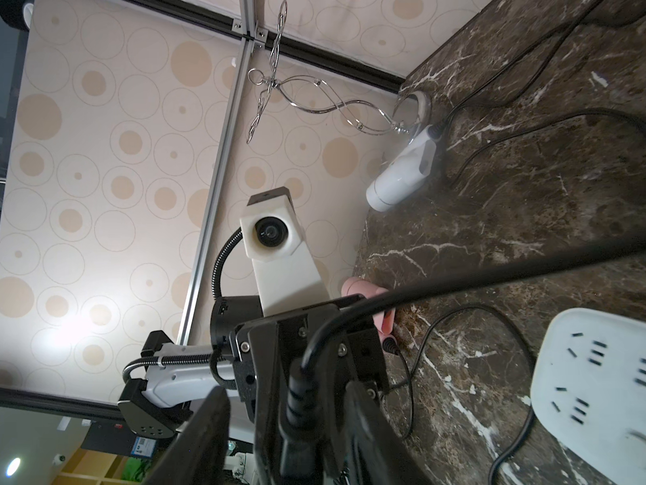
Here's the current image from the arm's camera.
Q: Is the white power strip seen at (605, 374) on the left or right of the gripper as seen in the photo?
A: Going by the photo, right.
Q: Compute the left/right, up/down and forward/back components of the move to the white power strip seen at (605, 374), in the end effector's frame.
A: Move the gripper 221 mm right, 74 mm down and 69 mm forward.
